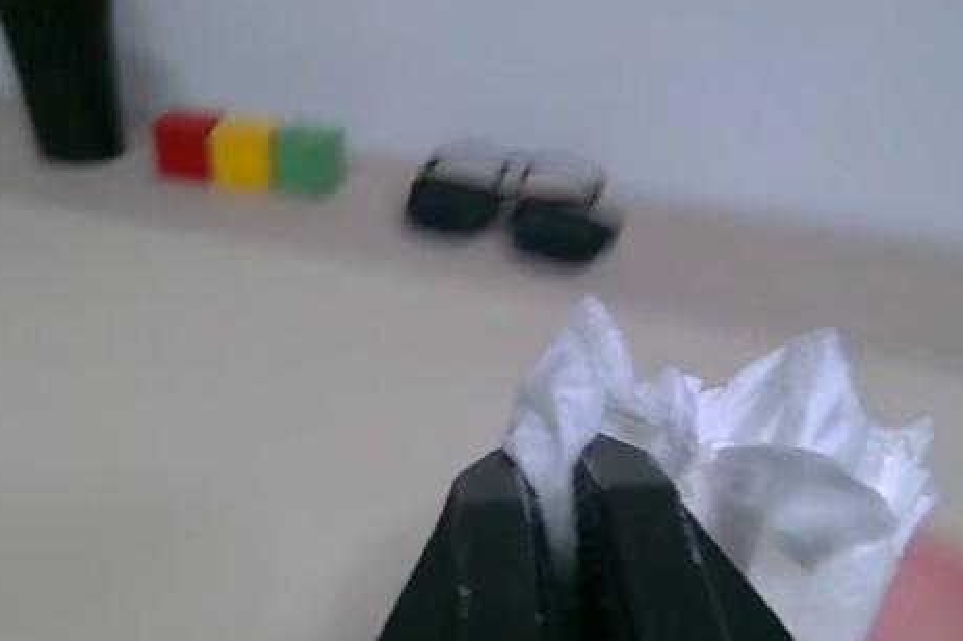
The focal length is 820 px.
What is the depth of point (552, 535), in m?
0.080
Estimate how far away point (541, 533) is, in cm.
7.7
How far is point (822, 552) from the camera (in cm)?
9.8
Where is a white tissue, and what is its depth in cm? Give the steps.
Location: (808, 490)
Edges: (543, 354), (893, 571)
Apparent size = √((893 - 543)² + (571 - 354)²) = 412 px
True size ≈ 5.0 cm
Depth = focal length × true size / apparent size = 820 × 5.0 / 412 = 10.0 cm
